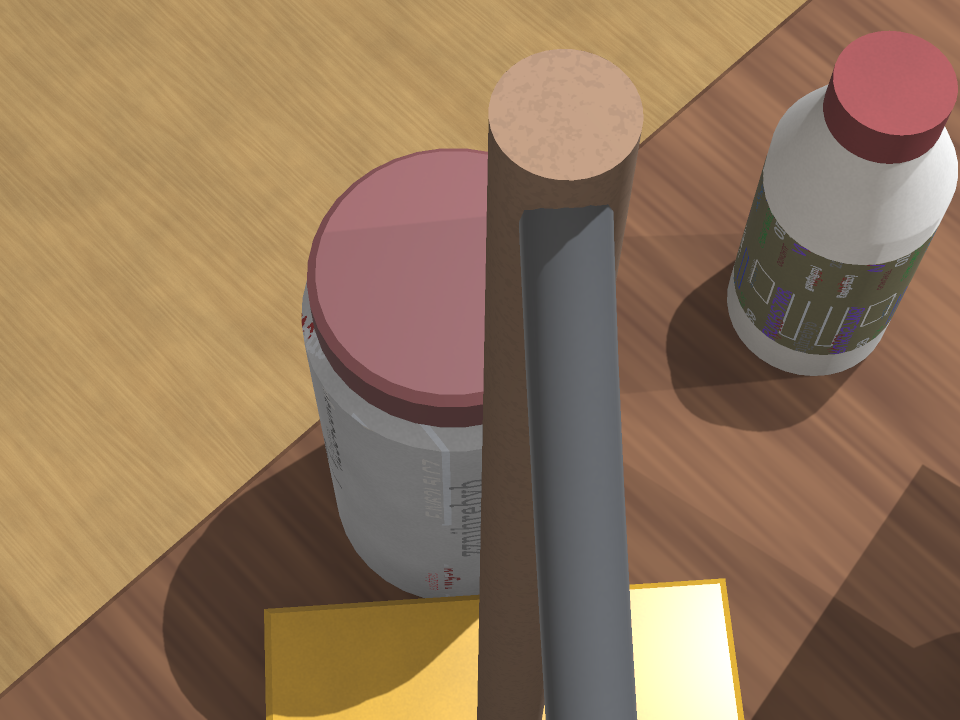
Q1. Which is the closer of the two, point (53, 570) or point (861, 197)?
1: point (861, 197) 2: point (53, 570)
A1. 1

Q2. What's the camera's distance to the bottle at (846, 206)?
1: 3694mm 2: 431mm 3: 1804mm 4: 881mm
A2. 2

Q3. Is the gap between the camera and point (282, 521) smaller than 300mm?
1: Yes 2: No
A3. 2

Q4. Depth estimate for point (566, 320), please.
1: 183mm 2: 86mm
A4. 1

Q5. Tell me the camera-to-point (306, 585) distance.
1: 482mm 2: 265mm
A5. 1

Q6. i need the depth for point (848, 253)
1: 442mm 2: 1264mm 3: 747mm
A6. 1

